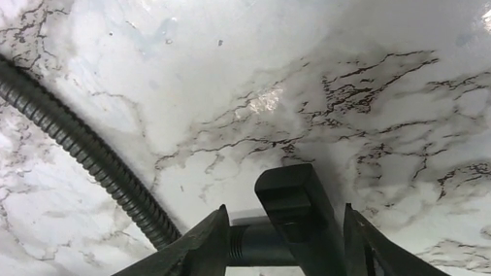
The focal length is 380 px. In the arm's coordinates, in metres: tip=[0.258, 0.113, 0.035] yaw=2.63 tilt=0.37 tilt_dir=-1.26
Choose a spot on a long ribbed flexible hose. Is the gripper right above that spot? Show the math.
Long ribbed flexible hose: pixel (23, 93)
Where the gripper would land: (285, 219)
Offset right in the picture ≈ -0.128 m
Offset up in the picture ≈ 0.034 m
Picture right, in the arm's axes = (cos(yaw), sin(yaw)) = (cos(2.63), sin(2.63)) = (-0.872, 0.490)
Picture up, in the arm's axes = (-sin(yaw), cos(yaw)) = (-0.490, -0.872)
Move = offset right × picture right + offset up × picture up = -0.128 × (-0.872, 0.490) + 0.034 × (-0.490, -0.872) = (0.095, -0.092) m
New position = tip + move = (0.258, 0.113) + (0.095, -0.092) = (0.353, 0.021) m
Distance to move = √(0.095² + (-0.092)²) = 0.132 m
Lined up (within 0.02 m)? 0.132 ≥ 0.02, so no
